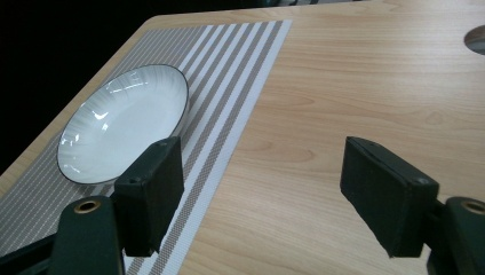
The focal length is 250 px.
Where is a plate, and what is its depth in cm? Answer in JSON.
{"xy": [132, 112], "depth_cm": 34.5}
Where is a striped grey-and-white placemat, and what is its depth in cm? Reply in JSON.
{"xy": [223, 54], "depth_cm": 36.1}
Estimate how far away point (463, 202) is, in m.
0.063
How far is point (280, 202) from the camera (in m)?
0.211
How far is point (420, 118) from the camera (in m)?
0.215
